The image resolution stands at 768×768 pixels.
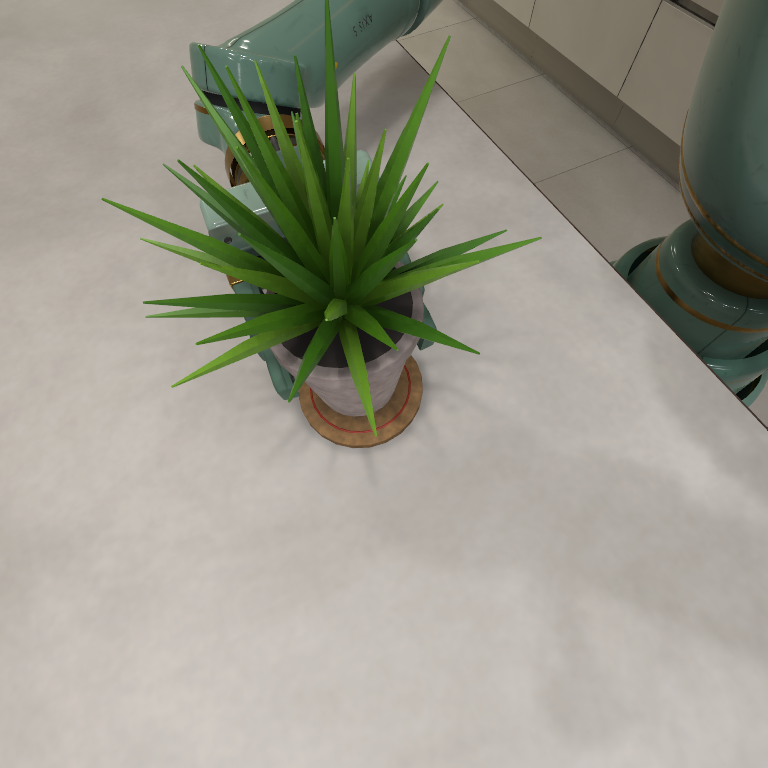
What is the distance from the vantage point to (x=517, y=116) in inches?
67.98

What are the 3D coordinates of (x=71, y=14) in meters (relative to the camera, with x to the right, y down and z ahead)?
(-0.466, -0.551, 0.586)

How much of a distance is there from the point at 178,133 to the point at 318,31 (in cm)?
25.8

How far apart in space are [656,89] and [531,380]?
1731mm

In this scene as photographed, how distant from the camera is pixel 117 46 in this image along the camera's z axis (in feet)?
1.778

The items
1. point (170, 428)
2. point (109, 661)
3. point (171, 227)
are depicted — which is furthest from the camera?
point (170, 428)

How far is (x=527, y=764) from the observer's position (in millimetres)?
210

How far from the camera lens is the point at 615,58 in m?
1.480

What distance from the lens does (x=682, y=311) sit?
19.50 inches

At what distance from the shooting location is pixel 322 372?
0.632ft

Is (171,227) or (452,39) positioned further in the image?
(452,39)

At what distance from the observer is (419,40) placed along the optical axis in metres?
2.019

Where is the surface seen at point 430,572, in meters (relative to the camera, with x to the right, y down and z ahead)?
(0.030, 0.121, 0.251)

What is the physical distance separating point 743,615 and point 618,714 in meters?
0.098

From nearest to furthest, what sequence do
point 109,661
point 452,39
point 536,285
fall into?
point 109,661, point 536,285, point 452,39

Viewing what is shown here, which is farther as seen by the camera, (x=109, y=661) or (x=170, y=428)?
(x=170, y=428)

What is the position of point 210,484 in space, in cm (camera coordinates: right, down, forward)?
(-12.4, 7.2, 28.0)

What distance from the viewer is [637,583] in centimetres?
24.5

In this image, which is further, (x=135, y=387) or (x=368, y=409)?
(x=135, y=387)

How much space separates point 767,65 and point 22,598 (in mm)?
587

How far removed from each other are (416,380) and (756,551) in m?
0.244

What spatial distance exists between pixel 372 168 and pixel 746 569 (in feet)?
1.048

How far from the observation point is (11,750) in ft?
0.722
